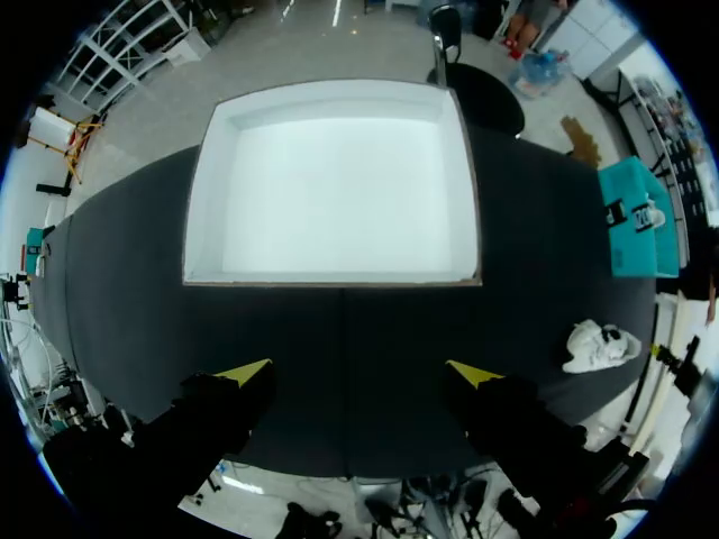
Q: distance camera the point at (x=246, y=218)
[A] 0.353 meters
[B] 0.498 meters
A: A
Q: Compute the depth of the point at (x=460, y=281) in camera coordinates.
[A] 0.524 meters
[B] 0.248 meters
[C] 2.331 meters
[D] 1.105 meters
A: B
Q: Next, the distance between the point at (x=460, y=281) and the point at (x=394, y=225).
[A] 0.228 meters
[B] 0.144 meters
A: B
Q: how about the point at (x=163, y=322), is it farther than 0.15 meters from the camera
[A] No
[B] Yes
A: B
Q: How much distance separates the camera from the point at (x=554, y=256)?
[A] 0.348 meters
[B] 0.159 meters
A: A
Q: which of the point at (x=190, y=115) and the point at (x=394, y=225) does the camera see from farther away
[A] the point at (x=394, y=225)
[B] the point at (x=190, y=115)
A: B
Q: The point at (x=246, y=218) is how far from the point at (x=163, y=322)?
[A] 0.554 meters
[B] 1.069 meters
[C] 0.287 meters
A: C
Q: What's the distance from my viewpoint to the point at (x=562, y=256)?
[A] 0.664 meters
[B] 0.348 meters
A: B
